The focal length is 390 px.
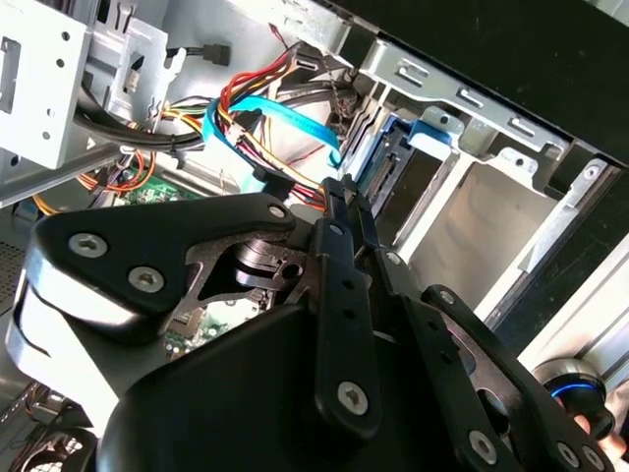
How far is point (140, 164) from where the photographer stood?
0.29 metres

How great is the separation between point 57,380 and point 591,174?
0.18 metres

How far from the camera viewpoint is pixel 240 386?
2.62 inches

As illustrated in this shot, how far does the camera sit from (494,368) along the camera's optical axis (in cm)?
10.1

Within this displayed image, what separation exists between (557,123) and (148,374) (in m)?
0.15

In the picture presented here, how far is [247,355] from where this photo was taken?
0.239 ft

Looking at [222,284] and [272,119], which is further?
[272,119]

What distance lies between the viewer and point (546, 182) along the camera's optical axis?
14.7 centimetres

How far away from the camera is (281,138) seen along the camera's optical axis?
30.9 cm

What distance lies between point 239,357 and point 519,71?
0.13 meters

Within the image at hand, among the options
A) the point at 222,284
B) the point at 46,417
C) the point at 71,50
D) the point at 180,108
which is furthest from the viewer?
the point at 46,417

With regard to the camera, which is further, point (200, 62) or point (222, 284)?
point (200, 62)

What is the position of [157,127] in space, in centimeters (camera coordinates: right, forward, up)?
(-10.2, 25.3, 7.0)

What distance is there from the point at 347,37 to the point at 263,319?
0.10m

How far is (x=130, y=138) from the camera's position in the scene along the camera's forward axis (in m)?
0.24

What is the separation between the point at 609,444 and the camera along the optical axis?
0.37 m

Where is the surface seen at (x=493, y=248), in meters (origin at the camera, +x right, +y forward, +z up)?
(0.099, 0.212, -0.008)

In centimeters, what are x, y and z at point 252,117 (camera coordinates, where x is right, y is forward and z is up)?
(-4.0, 25.4, 7.6)

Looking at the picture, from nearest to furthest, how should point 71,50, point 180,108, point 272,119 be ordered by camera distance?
point 71,50 → point 180,108 → point 272,119

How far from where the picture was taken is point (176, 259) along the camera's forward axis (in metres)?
0.08

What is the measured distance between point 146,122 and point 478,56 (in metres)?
0.21

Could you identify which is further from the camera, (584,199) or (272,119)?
(272,119)

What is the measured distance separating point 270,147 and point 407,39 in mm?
195
